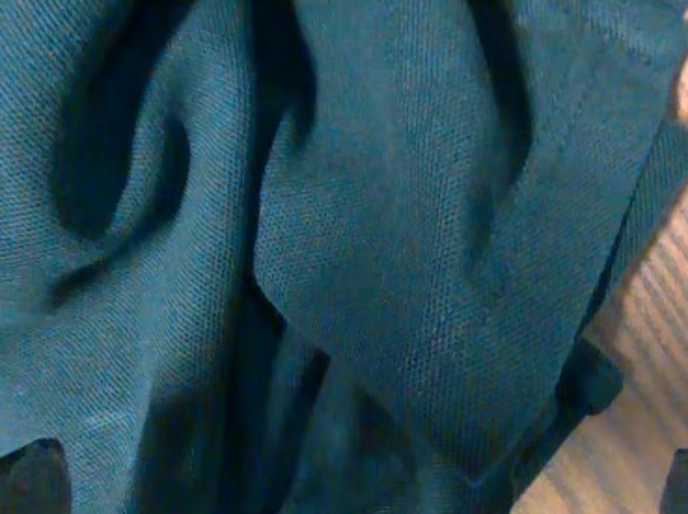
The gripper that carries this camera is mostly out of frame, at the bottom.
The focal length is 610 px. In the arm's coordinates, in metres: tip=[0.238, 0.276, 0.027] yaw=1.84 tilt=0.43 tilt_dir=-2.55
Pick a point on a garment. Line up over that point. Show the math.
Garment: pixel (247, 189)
Where the gripper would land: (387, 440)
Error right in the picture ≈ -0.025 m
Error up in the picture ≈ 0.049 m
Picture right, in the arm's axes = (cos(yaw), sin(yaw)) = (cos(1.84), sin(1.84)) = (-0.266, 0.964)
Picture up, in the arm's axes = (-sin(yaw), cos(yaw)) = (-0.964, -0.266)
Move = error right · picture right + error up · picture up = -0.025 · (-0.266, 0.964) + 0.049 · (-0.964, -0.266) = (-0.041, -0.037) m
Goal = tip + move = (0.238, 0.276) + (-0.041, -0.037) = (0.197, 0.239) m
Length of the move = √((-0.041)² + (-0.037)²) = 0.055 m
Already lined up (within 0.02 m)? 0.055 ≥ 0.02, so no
